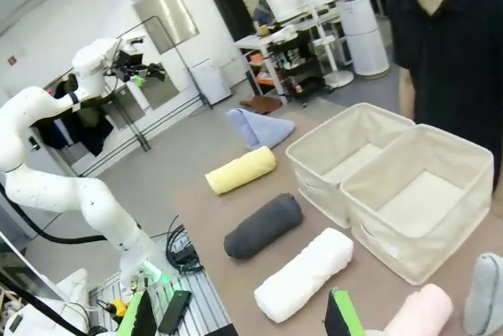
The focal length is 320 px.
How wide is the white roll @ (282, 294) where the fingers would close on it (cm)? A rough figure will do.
8 centimetres
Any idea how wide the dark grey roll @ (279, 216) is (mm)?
Somewhere near 82 millimetres.
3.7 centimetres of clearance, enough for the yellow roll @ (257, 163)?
nope
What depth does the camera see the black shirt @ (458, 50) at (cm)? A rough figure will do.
Approximately 53 centimetres.
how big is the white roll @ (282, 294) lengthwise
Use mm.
I'd put the white roll @ (282, 294) at 220 millimetres.
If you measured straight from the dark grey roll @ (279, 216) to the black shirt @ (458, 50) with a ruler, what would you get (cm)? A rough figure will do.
It comes to 58 centimetres.
